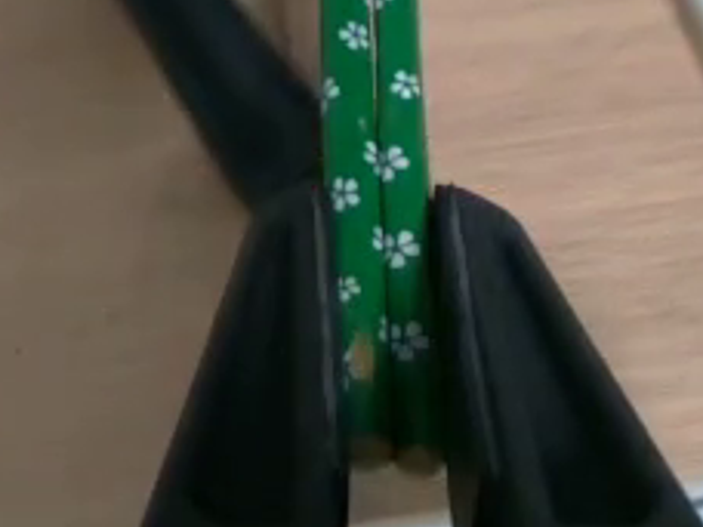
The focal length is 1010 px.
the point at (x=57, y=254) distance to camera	0.171 m.
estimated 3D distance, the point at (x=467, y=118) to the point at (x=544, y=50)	0.020 m.
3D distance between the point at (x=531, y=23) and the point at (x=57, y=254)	0.095 m.
